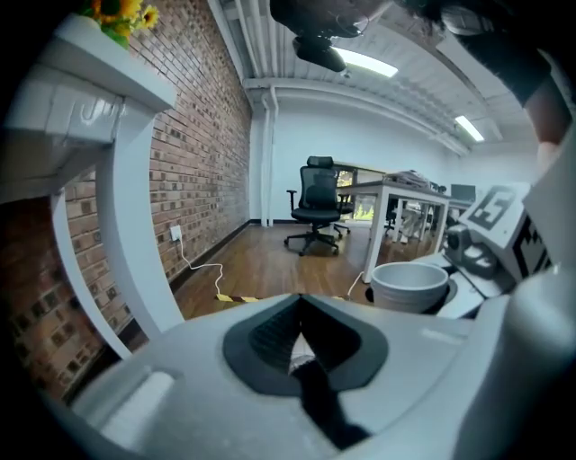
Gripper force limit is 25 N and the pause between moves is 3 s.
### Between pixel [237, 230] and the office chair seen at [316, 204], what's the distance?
It comes to 1.17m.

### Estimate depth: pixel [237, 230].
1.88m from the camera.

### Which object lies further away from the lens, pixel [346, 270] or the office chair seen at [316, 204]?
the office chair seen at [316, 204]

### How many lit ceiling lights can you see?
There are two lit ceiling lights.

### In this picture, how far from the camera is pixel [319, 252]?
Approximately 1.41m.

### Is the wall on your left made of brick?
Yes, it is brick.

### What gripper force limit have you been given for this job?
The gripper force limit is 25 N.

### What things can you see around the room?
I can see a black office chair, white tables, a grey ribbed bowl or pot, yellow flowers, a brick wall and a white cable plugged into an outlet.

